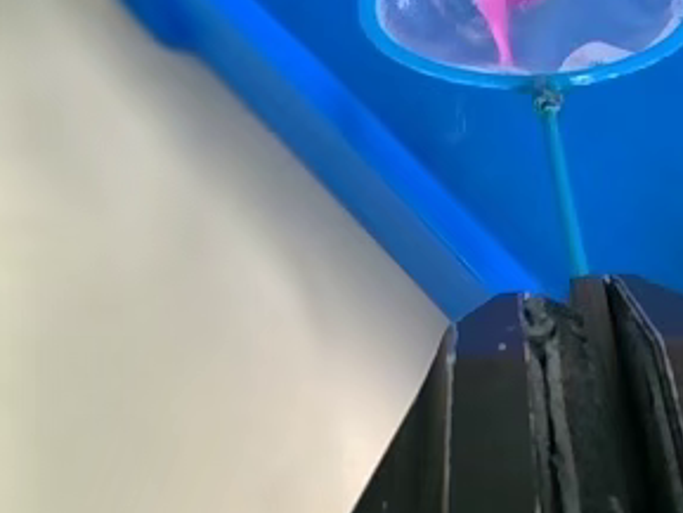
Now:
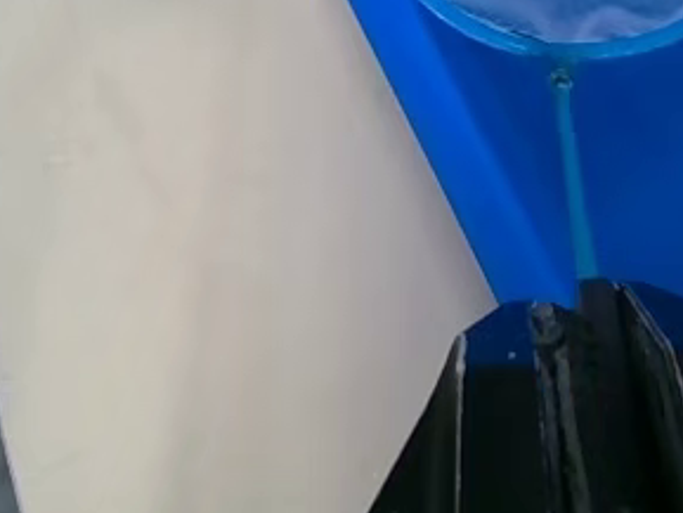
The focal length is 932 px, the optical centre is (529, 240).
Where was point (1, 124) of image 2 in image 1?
out of view
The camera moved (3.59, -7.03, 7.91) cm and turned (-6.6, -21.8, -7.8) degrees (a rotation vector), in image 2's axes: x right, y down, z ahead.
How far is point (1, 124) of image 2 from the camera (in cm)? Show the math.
In image 1: out of view, so can't triangulate
Depth ≈ 29.8 cm
